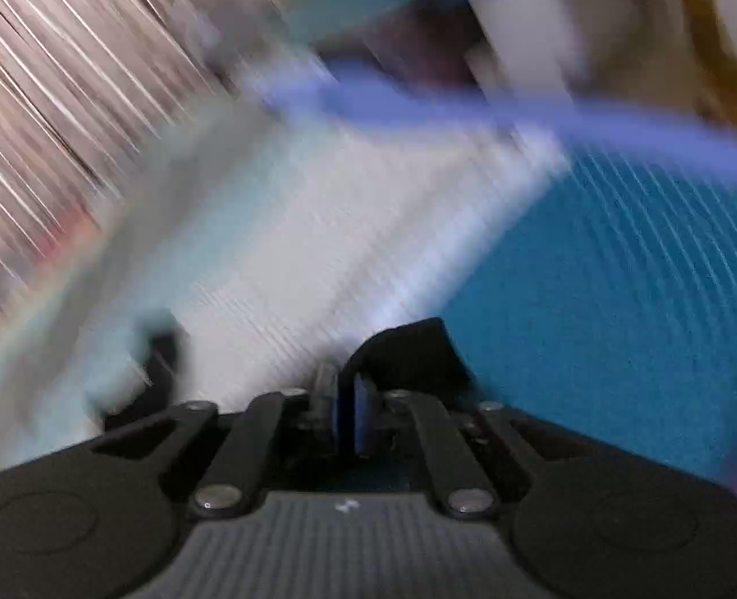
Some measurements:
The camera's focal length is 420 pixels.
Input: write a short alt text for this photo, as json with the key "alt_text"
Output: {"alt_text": "blurry, tilted view from a gripper camera, with a dark gripper at the bottom and pale and blue surfaces behind it"}
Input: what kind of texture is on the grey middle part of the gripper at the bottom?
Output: thin ridges running up and down
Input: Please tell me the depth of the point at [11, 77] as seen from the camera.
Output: approximately 74.9 cm
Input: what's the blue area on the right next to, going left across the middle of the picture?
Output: a pale, whitish blurry surface
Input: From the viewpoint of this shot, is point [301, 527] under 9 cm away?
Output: yes
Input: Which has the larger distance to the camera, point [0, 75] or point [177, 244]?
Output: point [0, 75]
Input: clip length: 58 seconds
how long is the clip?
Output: 58 seconds
